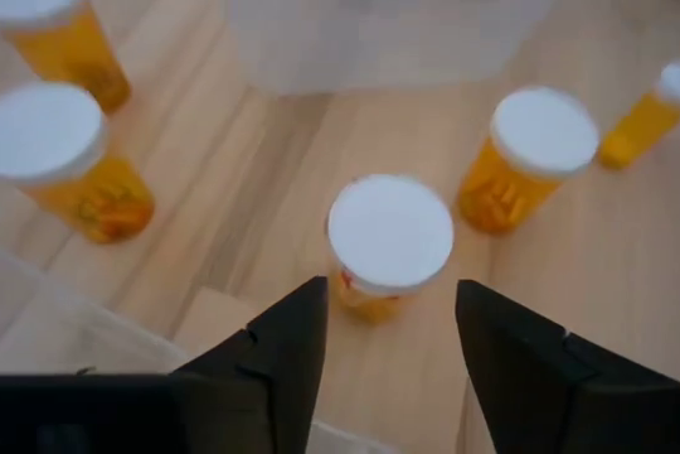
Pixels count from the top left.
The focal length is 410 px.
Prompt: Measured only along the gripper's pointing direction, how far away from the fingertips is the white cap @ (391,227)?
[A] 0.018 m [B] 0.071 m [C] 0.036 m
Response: C

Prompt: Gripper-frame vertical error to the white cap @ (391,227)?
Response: Up: 0.008 m

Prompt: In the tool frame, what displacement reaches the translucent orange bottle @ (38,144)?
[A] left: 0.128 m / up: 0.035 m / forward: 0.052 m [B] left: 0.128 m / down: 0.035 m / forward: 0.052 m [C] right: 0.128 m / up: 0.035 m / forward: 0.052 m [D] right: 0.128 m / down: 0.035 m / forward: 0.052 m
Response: A

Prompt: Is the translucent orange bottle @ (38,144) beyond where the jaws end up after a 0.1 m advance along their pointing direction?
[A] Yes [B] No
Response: B

